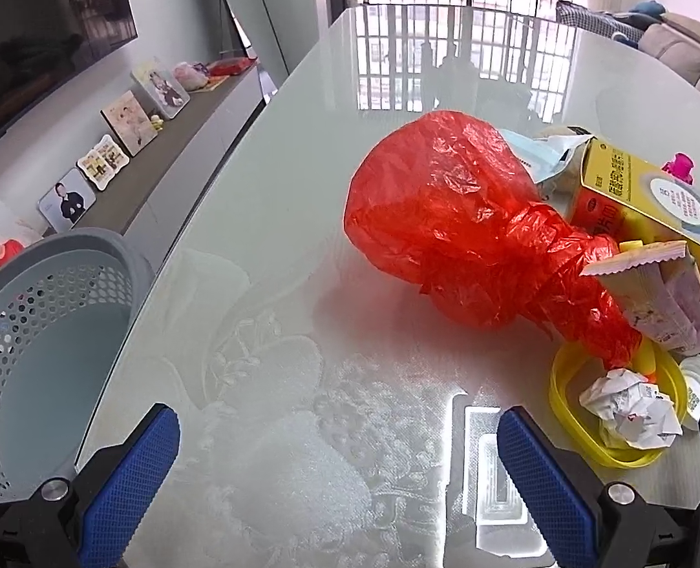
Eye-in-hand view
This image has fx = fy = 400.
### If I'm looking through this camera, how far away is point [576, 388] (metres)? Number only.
0.160

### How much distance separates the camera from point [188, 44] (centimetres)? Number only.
147.1

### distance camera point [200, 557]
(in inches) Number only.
4.8

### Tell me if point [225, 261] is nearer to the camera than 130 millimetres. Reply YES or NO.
NO

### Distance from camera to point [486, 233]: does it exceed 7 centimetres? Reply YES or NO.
YES

